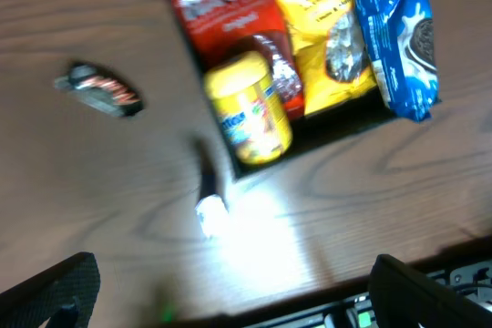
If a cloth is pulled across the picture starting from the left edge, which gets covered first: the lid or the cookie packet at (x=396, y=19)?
the lid
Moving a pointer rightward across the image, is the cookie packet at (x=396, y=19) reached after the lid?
yes
